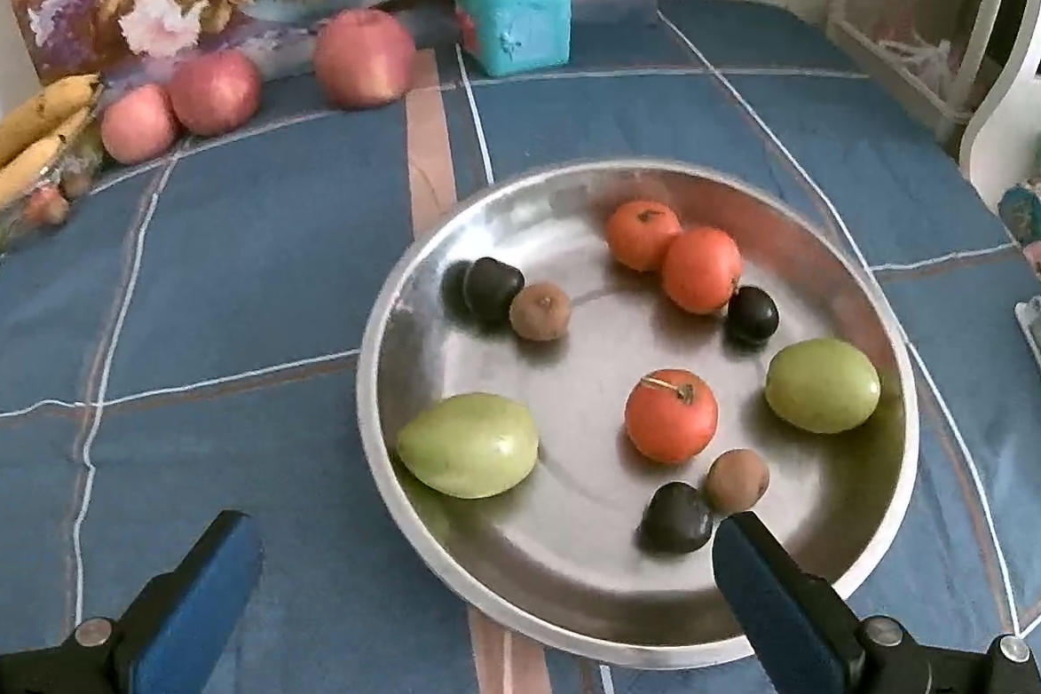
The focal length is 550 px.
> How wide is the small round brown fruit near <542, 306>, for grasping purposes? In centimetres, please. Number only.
2.6
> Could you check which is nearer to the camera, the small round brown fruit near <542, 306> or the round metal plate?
round metal plate
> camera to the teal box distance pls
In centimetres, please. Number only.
32.7
